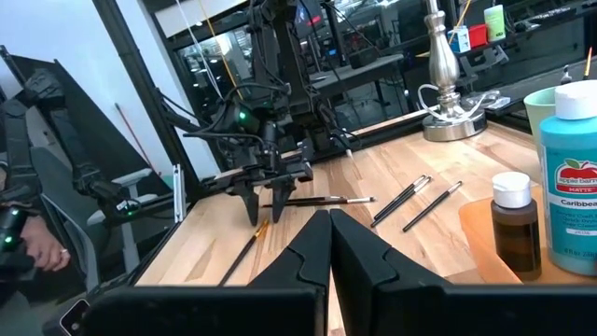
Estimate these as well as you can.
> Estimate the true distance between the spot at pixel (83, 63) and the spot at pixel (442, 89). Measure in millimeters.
About 3619 mm.
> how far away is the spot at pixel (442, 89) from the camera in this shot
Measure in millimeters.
About 632 mm.
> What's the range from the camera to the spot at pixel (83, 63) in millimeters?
About 3045 mm.
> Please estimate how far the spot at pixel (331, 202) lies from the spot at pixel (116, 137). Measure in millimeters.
About 2936 mm.
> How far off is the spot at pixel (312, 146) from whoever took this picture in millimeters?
About 773 mm.
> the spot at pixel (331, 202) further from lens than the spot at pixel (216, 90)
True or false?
False.
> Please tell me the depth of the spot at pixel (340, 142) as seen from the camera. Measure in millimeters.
About 769 mm.
